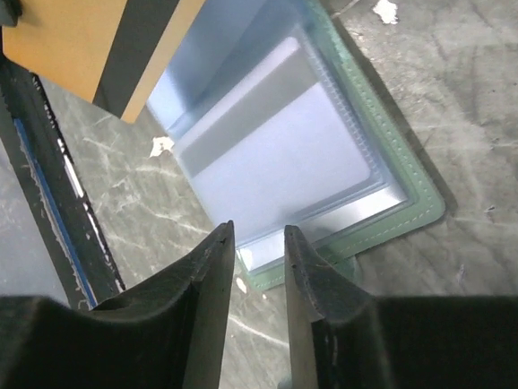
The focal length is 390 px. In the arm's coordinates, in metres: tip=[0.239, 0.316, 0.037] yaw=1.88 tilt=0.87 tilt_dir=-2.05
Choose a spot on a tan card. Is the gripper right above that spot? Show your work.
Tan card: pixel (77, 25)
Spot straight below the gripper: (282, 220)
Gap right in the picture ≈ -0.041 m
Gap up in the picture ≈ 0.075 m
Picture right, in the arm's axes = (cos(yaw), sin(yaw)) = (cos(1.88), sin(1.88)) = (-0.304, 0.953)
Picture up, in the arm's axes = (-sin(yaw), cos(yaw)) = (-0.953, -0.304)
Move = gap right · picture right + gap up · picture up = -0.041 · (-0.304, 0.953) + 0.075 · (-0.953, -0.304) = (-0.059, -0.062) m
Target = tip + move = (0.239, 0.316) + (-0.059, -0.062) = (0.180, 0.254) m
Length of the move = √((-0.059)² + (-0.062)²) = 0.086 m
Lined up (within 0.02 m)? 0.086 ≥ 0.02, so no
